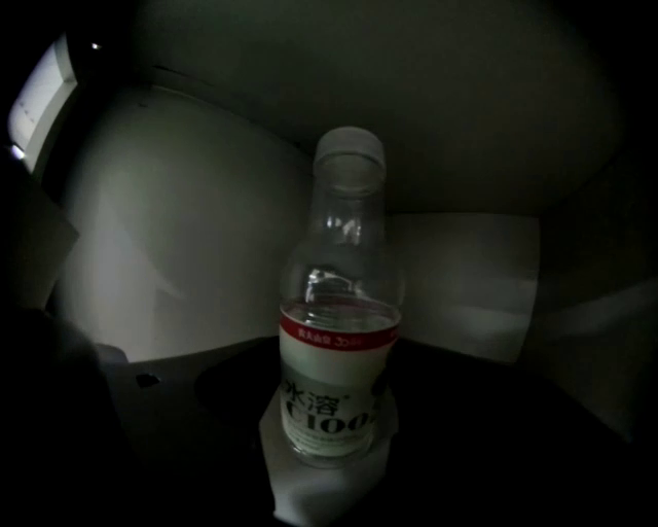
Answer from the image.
Distance of the bottle located at 340,309 from the lens?
(a) 0.039 m
(b) 0.061 m
(c) 0.094 m
(d) 0.144 m
(b)

So how far away from us is the point at 417,325 in this picture?
(a) 0.494 m
(b) 0.230 m
(b)

Work out how far the point at 370,361 is from the camera's viewpoint.
(a) 0.060 m
(b) 0.035 m
(a)

how far away is the point at 302,306 from the camera in this shot
(a) 0.097 m
(b) 0.064 m
(c) 0.042 m
(b)

Judge whether the point at 301,349 lies more than 0.03 m away from the camera.
(a) Yes
(b) No
(a)

